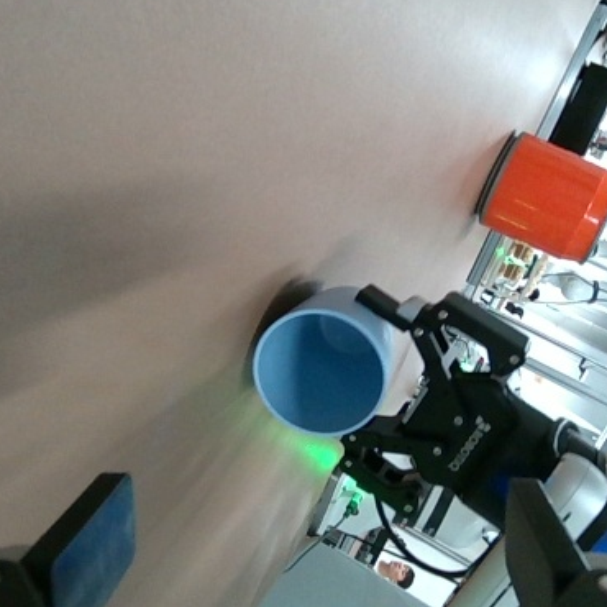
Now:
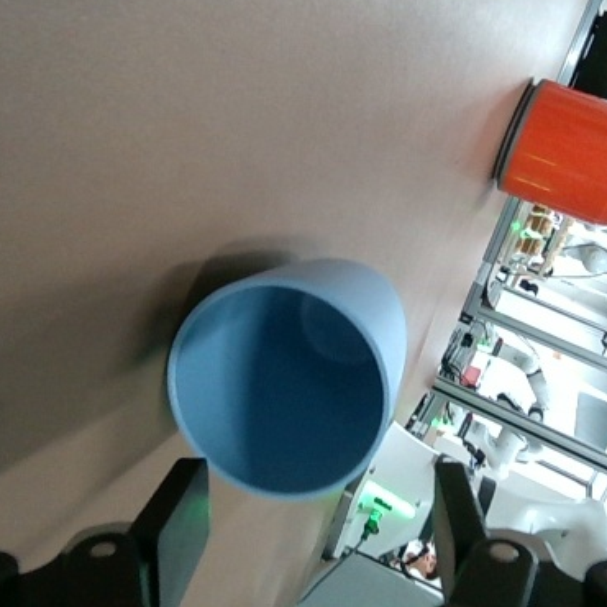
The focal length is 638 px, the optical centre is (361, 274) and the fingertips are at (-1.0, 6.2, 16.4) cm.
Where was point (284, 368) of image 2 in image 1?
[314, 355]
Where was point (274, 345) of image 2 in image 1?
[305, 344]
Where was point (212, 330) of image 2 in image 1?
[274, 342]
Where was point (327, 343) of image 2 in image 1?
[340, 341]
